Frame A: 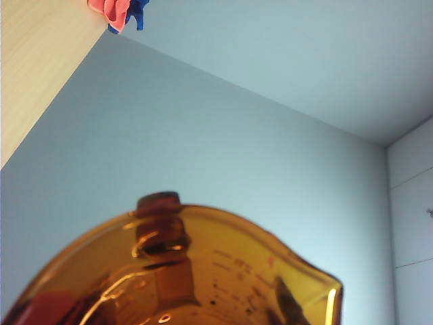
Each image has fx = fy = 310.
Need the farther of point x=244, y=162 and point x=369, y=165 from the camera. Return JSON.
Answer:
{"value": "point x=369, y=165"}
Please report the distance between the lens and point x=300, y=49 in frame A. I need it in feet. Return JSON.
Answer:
{"value_ft": 6.7}
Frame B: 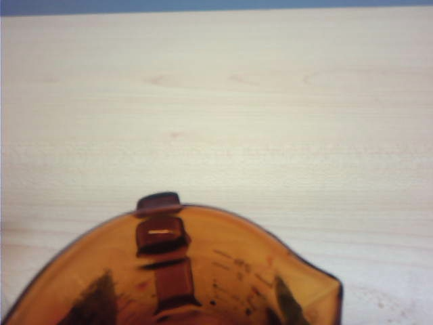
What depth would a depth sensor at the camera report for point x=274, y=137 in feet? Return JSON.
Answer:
{"value_ft": 0.6}
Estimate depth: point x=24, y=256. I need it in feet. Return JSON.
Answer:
{"value_ft": 0.5}
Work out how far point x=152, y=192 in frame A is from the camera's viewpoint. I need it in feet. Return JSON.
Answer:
{"value_ft": 5.7}
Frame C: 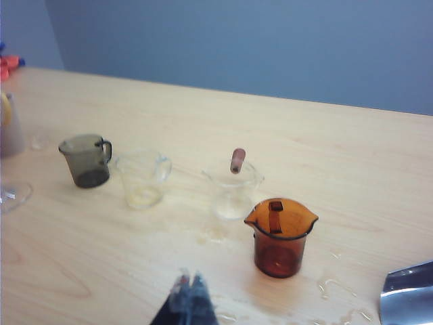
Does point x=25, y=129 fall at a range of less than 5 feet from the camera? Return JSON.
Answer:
{"value": true}
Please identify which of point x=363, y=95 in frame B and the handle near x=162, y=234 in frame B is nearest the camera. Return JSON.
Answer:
{"value": "handle near x=162, y=234 in frame B"}
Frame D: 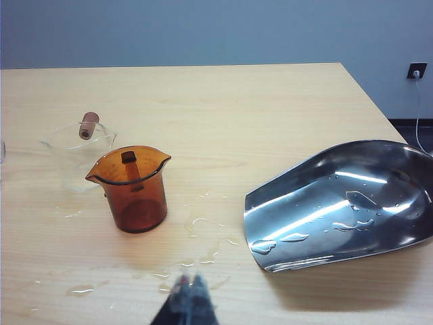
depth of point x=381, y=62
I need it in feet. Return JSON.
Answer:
{"value_ft": 5.5}
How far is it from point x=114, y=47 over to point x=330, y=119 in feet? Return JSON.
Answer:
{"value_ft": 5.1}
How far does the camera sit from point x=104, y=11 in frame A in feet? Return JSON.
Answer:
{"value_ft": 2.1}
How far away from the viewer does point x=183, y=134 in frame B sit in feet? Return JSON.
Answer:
{"value_ft": 0.7}
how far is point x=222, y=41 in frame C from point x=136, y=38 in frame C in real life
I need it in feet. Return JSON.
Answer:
{"value_ft": 1.3}
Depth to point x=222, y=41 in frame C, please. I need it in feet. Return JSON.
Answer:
{"value_ft": 3.4}
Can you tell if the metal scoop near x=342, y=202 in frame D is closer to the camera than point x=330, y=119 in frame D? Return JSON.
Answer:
{"value": true}
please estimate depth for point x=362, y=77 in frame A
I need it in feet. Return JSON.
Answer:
{"value_ft": 6.8}
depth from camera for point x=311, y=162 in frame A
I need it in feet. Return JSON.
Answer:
{"value_ft": 7.4}
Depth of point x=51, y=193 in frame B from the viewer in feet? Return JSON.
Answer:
{"value_ft": 0.5}
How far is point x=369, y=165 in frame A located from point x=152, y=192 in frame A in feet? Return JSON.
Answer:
{"value_ft": 5.5}
